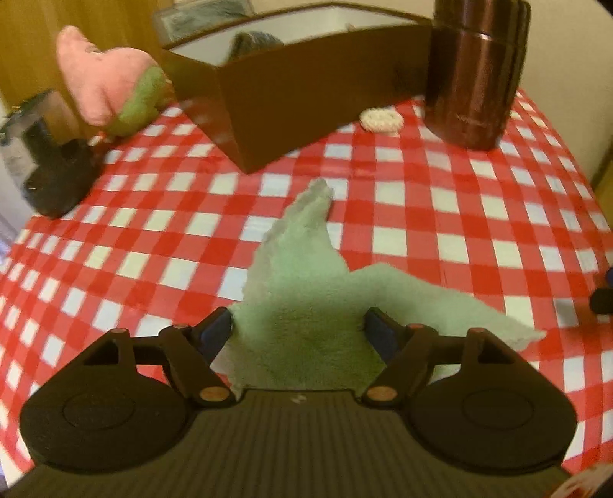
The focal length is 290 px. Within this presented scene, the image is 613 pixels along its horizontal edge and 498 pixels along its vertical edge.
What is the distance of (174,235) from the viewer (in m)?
0.247

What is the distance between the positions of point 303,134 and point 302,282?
0.182 m

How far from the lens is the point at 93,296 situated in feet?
0.693

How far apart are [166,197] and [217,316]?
0.654 ft

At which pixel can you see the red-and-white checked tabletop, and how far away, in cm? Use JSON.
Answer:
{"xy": [441, 215], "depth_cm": 22.6}

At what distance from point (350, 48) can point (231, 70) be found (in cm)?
12.6

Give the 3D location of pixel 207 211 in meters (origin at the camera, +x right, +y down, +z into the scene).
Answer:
(-0.086, -0.029, 0.261)

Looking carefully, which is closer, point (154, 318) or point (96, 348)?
point (96, 348)

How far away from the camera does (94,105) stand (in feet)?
0.919

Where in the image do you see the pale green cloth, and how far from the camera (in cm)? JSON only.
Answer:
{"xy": [303, 302], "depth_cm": 15.6}

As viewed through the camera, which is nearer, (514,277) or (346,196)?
(514,277)

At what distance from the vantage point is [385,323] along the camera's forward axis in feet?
0.378

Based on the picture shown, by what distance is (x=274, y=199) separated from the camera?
258 millimetres

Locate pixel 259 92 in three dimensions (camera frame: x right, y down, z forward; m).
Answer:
(-0.034, -0.129, 0.222)

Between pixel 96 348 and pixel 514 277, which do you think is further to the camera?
pixel 514 277

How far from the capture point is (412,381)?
64 millimetres

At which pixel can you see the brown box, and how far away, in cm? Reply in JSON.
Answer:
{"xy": [290, 104], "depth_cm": 24.9}

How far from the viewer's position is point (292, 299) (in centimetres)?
15.7

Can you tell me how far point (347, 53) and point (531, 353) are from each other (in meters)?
0.309

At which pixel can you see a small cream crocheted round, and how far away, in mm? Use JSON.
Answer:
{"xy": [381, 119], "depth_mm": 296}

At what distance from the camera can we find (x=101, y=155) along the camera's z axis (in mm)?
359

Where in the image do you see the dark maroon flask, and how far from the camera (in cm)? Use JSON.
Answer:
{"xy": [475, 76], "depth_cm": 20.7}
